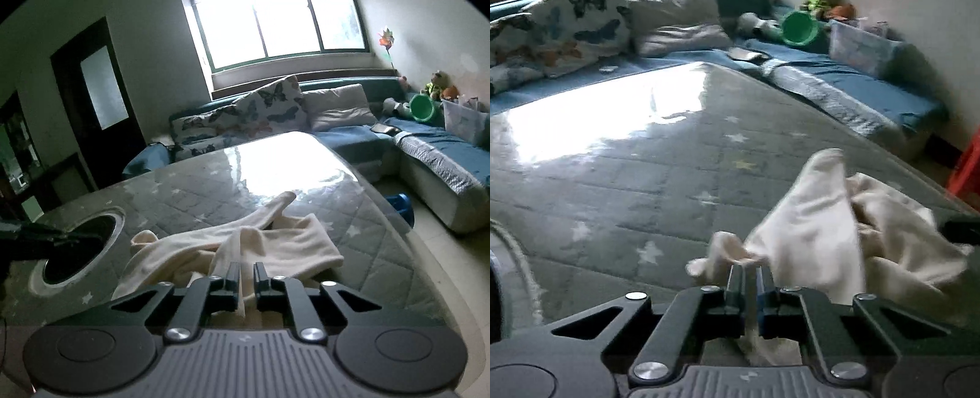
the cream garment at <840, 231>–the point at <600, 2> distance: 181.7 cm
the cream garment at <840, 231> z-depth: 24.0 cm
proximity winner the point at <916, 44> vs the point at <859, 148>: the point at <859, 148>
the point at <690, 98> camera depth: 53.1 cm
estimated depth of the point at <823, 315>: 8.5 cm
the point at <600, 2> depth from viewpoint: 148.4 cm
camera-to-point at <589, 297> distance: 24.2 cm
